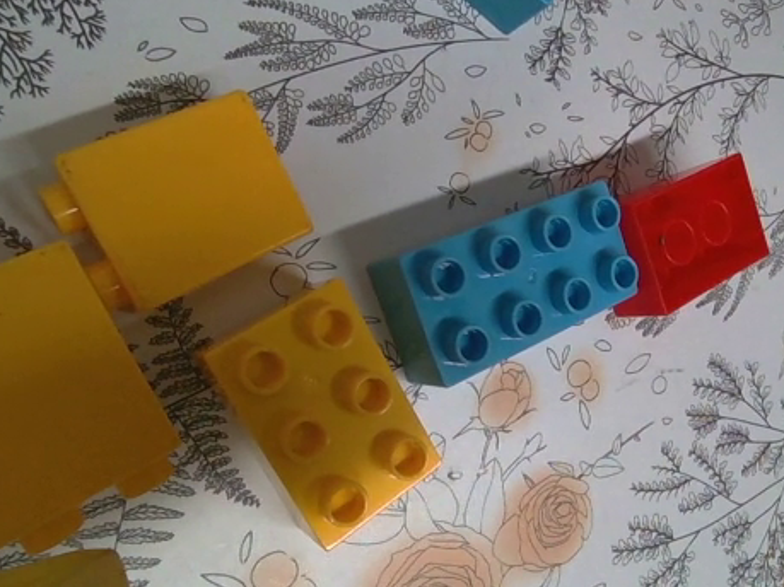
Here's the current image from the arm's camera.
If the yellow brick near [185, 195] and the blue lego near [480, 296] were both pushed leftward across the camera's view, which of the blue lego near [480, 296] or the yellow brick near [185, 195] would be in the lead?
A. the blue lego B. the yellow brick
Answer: B.
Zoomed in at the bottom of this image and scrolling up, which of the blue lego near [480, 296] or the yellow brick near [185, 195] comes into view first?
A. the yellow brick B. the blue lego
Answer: B.
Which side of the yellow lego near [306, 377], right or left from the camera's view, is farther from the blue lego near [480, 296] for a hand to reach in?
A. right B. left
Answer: B.
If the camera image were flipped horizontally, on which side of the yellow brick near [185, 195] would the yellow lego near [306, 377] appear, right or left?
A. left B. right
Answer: A.
